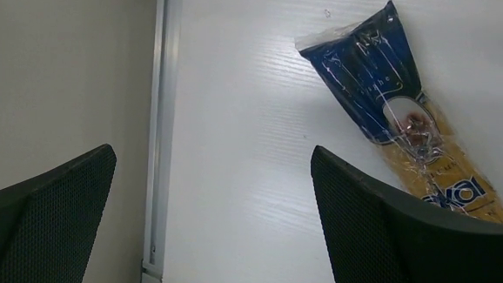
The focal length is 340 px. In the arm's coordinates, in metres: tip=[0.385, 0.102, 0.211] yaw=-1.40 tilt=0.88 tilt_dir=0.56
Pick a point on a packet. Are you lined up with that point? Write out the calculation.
Packet: at (365, 61)
Going straight down, the gripper lands at: (305, 114)
Gap right in the picture ~ 0.054 m
Gap up in the picture ~ 0.047 m
Picture right, in the arm's axes = (cos(yaw), sin(yaw)) = (cos(-1.40), sin(-1.40)) = (0.170, -0.985)
Picture up, in the arm's axes = (-sin(yaw), cos(yaw)) = (0.985, 0.170)
Move = gap right * picture right + gap up * picture up = 0.054 * (0.170, -0.985) + 0.047 * (0.985, 0.170) = (0.055, -0.045) m
New position = tip + move = (0.385, 0.102) + (0.055, -0.045) = (0.440, 0.057) m
Distance to move = sqrt(0.055**2 + (-0.045)**2) = 0.071 m
Lined up (within 0.02 m)? 0.071 >= 0.02, so no
